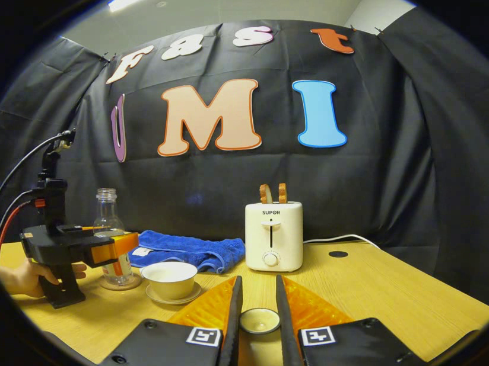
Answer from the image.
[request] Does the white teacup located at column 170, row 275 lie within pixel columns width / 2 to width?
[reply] no
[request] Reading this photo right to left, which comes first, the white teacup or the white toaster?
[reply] the white toaster
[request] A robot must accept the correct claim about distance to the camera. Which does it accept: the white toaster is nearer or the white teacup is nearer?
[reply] the white teacup is nearer
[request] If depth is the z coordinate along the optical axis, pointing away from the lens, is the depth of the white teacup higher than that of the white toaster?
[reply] no
